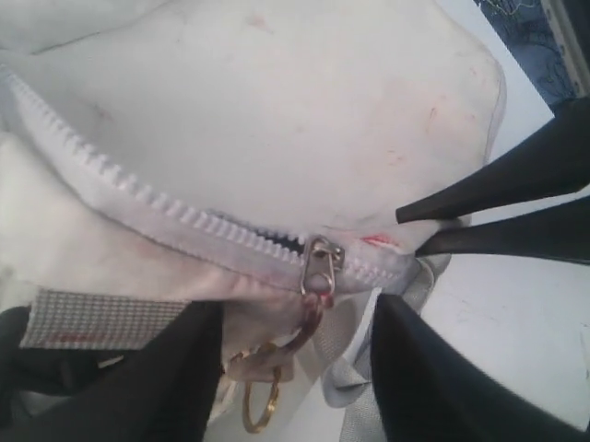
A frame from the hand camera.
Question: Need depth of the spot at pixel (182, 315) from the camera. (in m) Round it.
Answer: approx. 0.10 metres

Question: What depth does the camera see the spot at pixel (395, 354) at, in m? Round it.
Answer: approx. 0.11 metres

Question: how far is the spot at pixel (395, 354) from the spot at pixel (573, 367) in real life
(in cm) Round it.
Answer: approx. 46 centimetres

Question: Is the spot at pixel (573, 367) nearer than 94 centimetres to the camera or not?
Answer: yes

